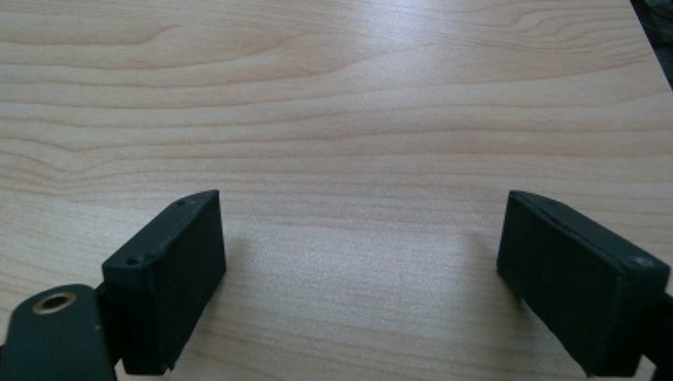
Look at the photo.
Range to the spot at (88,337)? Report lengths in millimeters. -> 52 millimeters
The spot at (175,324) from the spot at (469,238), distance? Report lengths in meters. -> 0.08 meters
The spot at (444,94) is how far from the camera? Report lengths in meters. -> 0.14 meters
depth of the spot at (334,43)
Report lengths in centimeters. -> 15 centimeters
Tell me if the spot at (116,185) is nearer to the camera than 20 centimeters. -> Yes
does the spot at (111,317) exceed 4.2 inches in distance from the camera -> No
